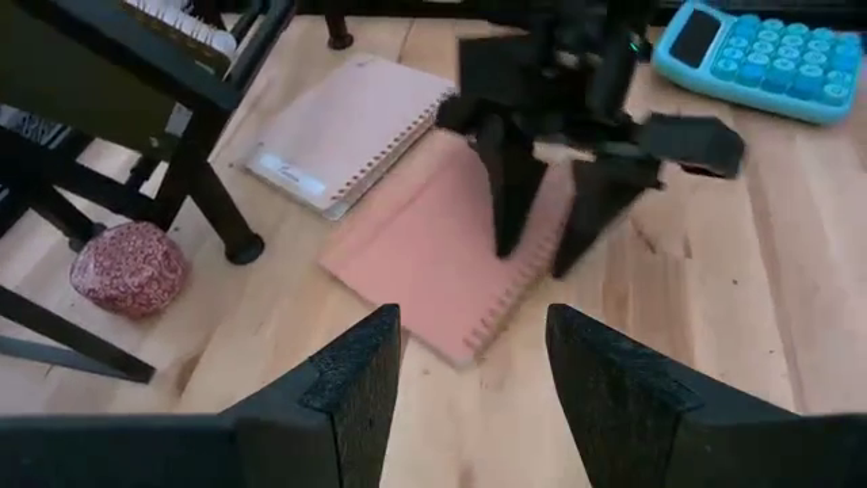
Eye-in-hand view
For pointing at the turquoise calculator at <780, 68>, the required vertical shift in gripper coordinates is up.
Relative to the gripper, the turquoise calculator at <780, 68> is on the right.
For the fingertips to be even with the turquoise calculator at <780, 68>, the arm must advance 28.7 cm.
